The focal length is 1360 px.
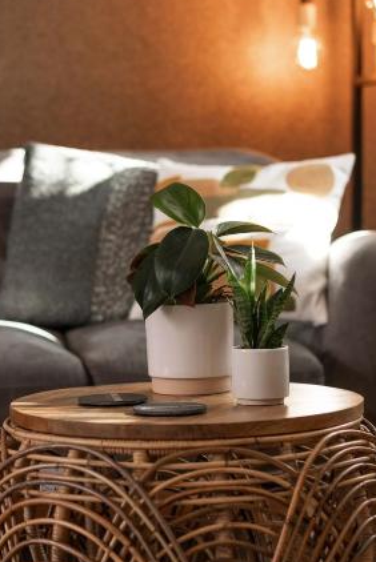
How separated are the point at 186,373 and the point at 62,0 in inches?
85.8

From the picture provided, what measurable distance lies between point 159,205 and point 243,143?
85.5 inches

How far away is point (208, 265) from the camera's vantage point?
6.90ft

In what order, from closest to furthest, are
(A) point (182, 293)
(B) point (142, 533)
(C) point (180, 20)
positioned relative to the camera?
(B) point (142, 533)
(A) point (182, 293)
(C) point (180, 20)

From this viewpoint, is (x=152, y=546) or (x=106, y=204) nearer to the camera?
(x=152, y=546)

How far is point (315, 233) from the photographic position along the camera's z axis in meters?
3.27

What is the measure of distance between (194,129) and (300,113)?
37 centimetres

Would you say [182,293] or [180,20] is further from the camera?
[180,20]

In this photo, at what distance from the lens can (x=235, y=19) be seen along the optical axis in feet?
13.9

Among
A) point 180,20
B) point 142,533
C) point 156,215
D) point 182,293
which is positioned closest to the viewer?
point 142,533

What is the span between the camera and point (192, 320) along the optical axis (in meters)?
2.11

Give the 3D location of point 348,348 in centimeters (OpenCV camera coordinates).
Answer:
(36, 15, 307)

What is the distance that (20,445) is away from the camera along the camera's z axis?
6.60 ft

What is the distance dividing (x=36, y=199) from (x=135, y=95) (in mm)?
789

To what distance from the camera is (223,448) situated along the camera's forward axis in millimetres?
1796

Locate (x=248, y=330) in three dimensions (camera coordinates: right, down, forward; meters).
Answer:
(0.09, 0.08, 2.04)

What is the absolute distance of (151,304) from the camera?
2.06 meters

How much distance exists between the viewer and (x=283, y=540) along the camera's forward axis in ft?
5.80

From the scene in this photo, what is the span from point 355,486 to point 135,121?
241cm

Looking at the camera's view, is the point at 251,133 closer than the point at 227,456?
No

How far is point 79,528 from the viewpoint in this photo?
5.81 feet

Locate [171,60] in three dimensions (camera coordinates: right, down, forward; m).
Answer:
(-0.05, -0.67, 4.15)

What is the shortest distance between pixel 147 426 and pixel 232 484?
5.4 inches
